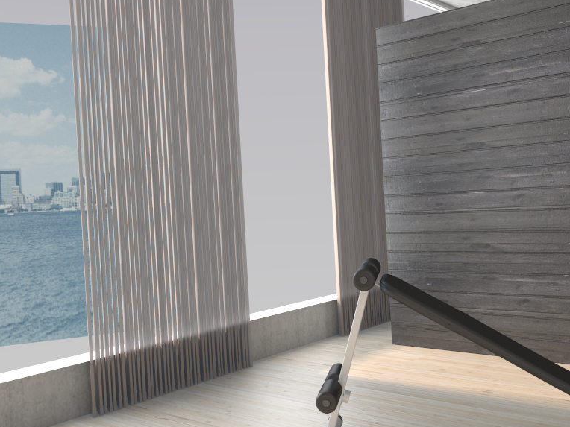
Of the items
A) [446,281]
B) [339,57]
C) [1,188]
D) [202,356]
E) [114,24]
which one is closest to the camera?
[114,24]

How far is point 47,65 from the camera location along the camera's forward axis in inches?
1233

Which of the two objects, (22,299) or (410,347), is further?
(22,299)

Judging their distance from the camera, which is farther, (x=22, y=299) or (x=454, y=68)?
(x=22, y=299)

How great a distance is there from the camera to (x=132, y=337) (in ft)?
11.4

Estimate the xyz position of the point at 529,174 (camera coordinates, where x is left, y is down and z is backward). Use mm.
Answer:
(-1418, -229, -3771)

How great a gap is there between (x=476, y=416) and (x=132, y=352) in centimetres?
174

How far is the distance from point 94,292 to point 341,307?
203cm

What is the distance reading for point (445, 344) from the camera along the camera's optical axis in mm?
4198

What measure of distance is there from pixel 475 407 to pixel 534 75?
190 centimetres

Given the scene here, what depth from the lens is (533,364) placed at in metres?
2.35

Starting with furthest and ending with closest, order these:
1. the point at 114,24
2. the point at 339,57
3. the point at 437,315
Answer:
1. the point at 339,57
2. the point at 114,24
3. the point at 437,315

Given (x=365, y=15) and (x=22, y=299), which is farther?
(x=22, y=299)

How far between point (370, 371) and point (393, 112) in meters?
1.70

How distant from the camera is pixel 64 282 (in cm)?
3159

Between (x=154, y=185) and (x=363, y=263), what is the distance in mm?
1435

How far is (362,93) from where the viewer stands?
16.7 feet

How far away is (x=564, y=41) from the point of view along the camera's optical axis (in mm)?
3601

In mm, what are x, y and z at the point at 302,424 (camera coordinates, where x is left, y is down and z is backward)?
(-80, 952, -2994)

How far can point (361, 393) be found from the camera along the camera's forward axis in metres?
3.41

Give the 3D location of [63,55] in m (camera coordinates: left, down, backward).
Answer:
(10.39, -7.42, -31.55)

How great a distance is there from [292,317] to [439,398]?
149 centimetres

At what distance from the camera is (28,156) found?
3109cm
